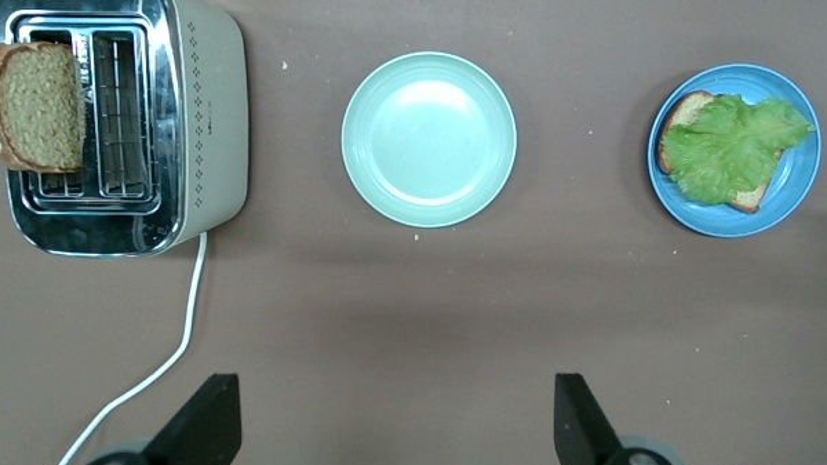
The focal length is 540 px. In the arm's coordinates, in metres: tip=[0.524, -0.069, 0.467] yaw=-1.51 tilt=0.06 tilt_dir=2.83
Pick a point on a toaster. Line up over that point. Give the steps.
Toaster: pixel (196, 109)
Where the gripper would land: (433, 178)
Gap right in the picture ≈ -0.208 m
Gap up in the picture ≈ 0.085 m
Picture right, in the arm's axes = (cos(yaw), sin(yaw)) = (cos(-1.51), sin(-1.51)) = (0.061, -0.998)
Picture up, in the arm's axes = (-sin(yaw), cos(yaw)) = (0.998, 0.061)
Move = gap right × picture right + gap up × picture up = -0.208 × (0.061, -0.998) + 0.085 × (0.998, 0.061) = (0.072, 0.213) m
New position = tip + move = (0.524, -0.069) + (0.072, 0.213) = (0.596, 0.144) m
Length of the move = √(0.072² + 0.213²) = 0.225 m
Lined up before moving (within 0.02 m)? 0.225 ≥ 0.02, so no
